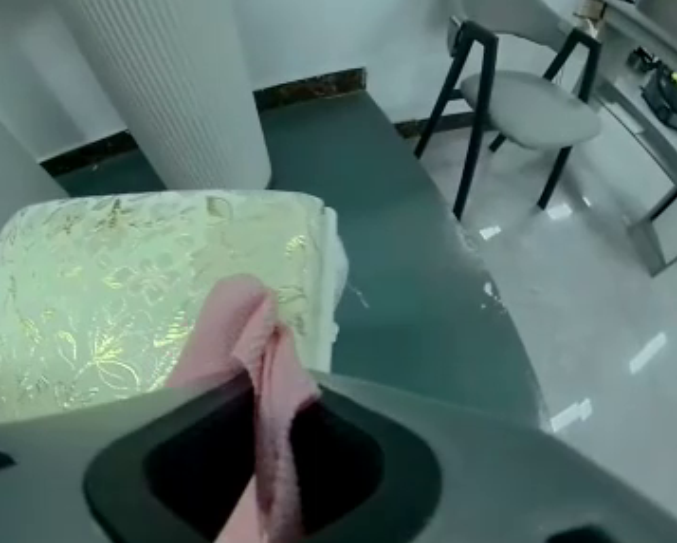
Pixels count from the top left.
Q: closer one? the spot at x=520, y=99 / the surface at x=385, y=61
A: the spot at x=520, y=99
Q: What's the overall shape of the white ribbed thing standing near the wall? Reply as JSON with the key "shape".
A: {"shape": "cylinder"}
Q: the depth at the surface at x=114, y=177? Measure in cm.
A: approx. 75.9 cm
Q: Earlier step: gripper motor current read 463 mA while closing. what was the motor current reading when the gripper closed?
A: 463 mA
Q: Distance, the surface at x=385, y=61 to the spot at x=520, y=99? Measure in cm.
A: approx. 47.2 cm
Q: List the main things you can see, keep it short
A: pink cloth, gripper, pale gold-patterned covered item, white ribbed column, chair, part of a desk
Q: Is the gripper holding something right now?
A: Yes, the gripper is holding something.
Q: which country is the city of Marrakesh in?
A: Morocco
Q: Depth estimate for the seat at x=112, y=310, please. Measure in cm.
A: approx. 14.2 cm
